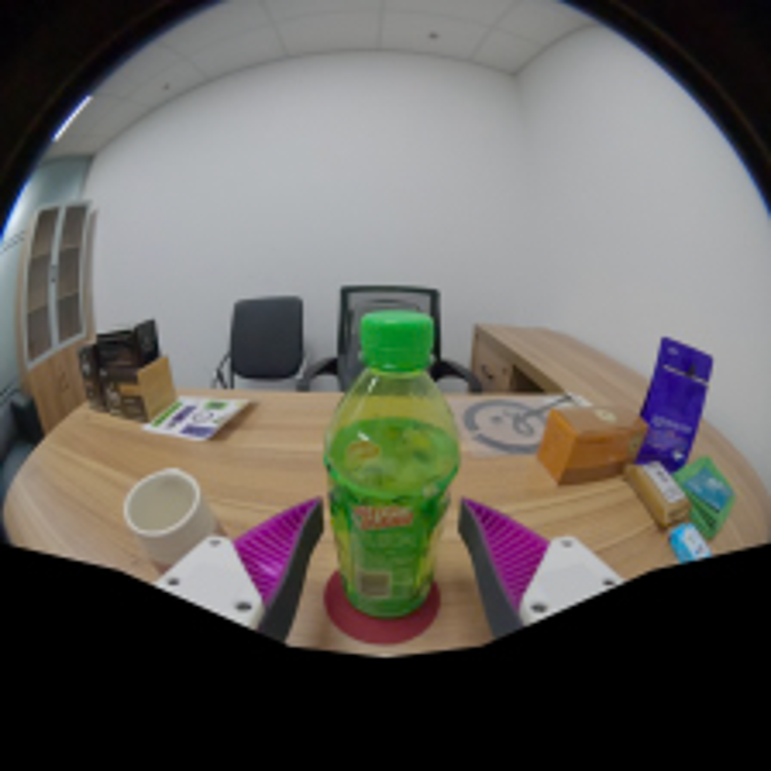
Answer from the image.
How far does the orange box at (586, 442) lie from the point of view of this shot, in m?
0.282 meters.
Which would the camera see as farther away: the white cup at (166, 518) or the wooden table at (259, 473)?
The wooden table.
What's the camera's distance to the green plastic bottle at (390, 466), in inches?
4.3 inches.
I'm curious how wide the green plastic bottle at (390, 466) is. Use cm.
5.4 centimeters.
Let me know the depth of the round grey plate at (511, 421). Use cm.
46.1 centimeters.
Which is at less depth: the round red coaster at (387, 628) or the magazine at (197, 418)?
The round red coaster.
